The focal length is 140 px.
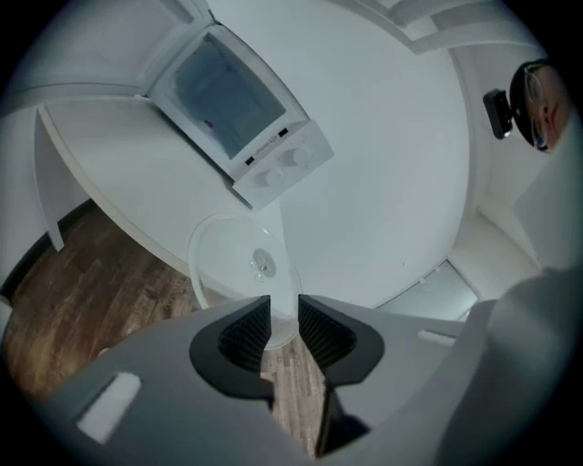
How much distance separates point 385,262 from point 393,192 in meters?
0.849

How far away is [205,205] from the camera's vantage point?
0.229 meters

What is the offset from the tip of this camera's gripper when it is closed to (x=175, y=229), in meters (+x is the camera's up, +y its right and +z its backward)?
(0.054, -0.162, -0.046)

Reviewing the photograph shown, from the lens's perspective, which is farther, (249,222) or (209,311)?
(249,222)

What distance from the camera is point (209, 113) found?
0.729 ft

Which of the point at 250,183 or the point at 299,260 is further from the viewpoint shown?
the point at 299,260

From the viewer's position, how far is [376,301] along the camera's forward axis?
1976 millimetres

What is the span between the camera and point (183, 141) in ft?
0.818

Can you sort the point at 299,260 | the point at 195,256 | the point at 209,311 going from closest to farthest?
the point at 209,311 < the point at 195,256 < the point at 299,260

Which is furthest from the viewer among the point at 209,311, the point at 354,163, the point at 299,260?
the point at 299,260

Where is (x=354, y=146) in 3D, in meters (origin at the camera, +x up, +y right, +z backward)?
(0.424, 0.334, -0.595)

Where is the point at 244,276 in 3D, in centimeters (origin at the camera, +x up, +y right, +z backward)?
(-7.6, -7.3, -21.6)

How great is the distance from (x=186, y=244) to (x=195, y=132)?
269mm

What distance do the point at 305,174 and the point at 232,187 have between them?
0.176m

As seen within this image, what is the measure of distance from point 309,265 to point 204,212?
3.225 ft

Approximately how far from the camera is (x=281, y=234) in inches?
18.05

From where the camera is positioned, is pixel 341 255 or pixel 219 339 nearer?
pixel 219 339

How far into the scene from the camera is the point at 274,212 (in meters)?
0.519

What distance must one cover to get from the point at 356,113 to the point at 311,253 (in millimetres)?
909

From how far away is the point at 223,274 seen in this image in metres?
0.186

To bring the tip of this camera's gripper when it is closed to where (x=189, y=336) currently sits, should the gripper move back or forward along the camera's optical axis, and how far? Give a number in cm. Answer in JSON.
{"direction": "back", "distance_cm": 6.1}

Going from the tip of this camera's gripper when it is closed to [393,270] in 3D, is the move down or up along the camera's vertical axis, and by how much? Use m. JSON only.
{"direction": "down", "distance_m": 0.447}

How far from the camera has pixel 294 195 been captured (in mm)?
720

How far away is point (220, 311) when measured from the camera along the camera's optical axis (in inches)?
3.05

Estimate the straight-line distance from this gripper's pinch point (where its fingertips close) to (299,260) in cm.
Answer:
95.2

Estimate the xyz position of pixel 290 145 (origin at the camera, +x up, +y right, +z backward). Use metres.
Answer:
(0.181, 0.003, -0.264)

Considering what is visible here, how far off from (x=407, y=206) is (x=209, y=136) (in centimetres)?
127.1
